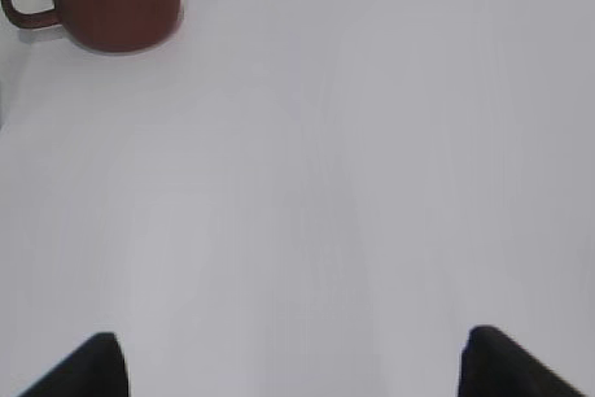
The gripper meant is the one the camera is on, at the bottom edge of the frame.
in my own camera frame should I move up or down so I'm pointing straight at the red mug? Up.
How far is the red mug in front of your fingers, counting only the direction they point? 34.1 centimeters.
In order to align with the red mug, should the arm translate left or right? Left.
